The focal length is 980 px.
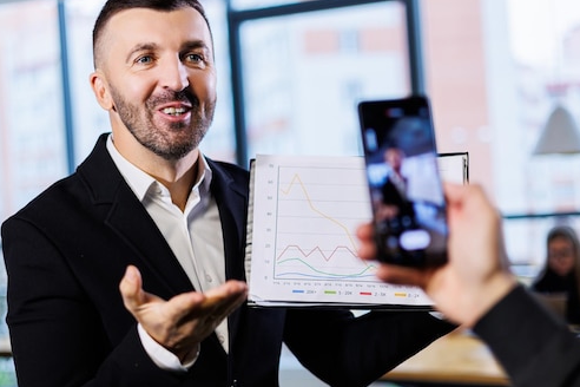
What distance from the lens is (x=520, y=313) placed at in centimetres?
95

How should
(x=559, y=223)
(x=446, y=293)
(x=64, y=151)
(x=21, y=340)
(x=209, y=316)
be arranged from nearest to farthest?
1. (x=446, y=293)
2. (x=209, y=316)
3. (x=21, y=340)
4. (x=559, y=223)
5. (x=64, y=151)

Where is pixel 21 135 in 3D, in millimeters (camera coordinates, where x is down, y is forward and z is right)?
(-454, 7657, -2087)

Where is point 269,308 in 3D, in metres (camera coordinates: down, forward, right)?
(0.22, 1.87, -0.04)

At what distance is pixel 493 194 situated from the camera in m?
6.49

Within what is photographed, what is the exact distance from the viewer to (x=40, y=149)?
25.1 feet

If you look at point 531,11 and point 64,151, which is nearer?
point 531,11

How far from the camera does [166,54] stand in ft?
6.11

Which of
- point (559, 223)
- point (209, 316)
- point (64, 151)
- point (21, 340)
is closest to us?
point (209, 316)

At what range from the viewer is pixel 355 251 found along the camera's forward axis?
1.86 metres

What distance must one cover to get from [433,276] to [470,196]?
0.10 meters

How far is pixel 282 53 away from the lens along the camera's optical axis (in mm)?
7059

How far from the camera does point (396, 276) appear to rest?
105 cm

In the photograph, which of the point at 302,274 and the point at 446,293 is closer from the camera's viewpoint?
the point at 446,293

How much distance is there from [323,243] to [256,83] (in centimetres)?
538

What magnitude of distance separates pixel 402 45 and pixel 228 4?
52.8 inches

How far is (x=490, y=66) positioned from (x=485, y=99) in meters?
0.22

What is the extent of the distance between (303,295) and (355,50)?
517cm

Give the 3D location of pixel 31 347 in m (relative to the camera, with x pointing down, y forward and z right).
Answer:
(0.26, 1.67, -0.44)

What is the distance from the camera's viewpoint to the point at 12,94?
25.2 ft

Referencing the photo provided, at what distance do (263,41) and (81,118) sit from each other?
1.59 m

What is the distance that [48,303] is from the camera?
1.70 metres

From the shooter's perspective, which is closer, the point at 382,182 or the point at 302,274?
the point at 382,182
